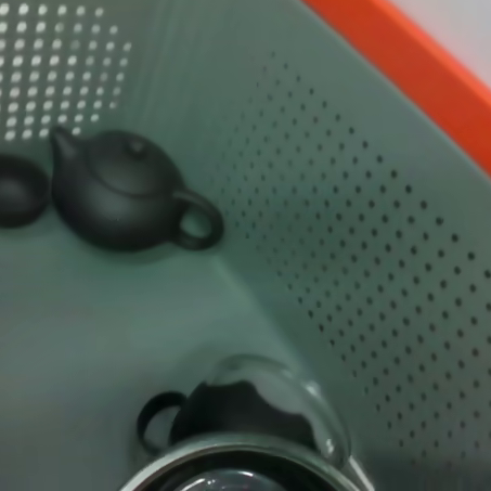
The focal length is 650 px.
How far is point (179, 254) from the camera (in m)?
0.409
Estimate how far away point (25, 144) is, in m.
0.382
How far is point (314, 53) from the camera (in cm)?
31.4
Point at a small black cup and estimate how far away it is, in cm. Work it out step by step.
Location: (7, 190)
Opposite edges: (5, 154), (5, 227)
Apparent size = 227 - 154 = 73 px
Actual size ≈ 4.3 cm
Depth = focal length · actual size / apparent size = 650 · 4.3 / 73 = 38.3 cm
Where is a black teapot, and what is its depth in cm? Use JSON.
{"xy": [124, 193], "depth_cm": 37.2}
